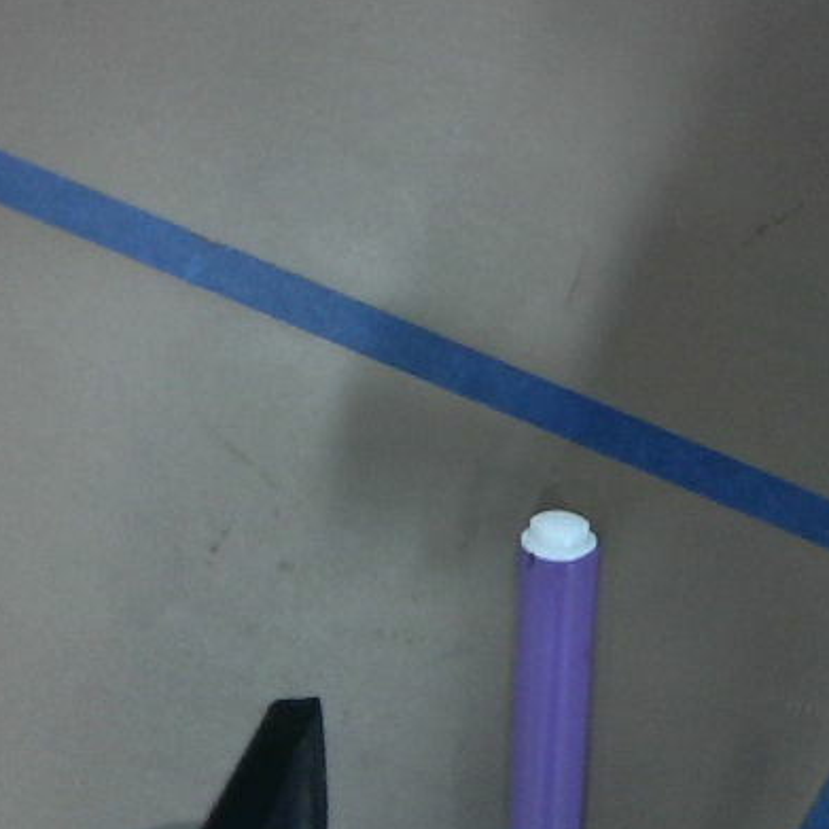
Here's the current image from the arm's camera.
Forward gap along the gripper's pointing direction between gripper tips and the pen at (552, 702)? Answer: 4.2 cm.
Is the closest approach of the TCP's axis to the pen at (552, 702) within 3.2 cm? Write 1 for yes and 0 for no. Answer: 1
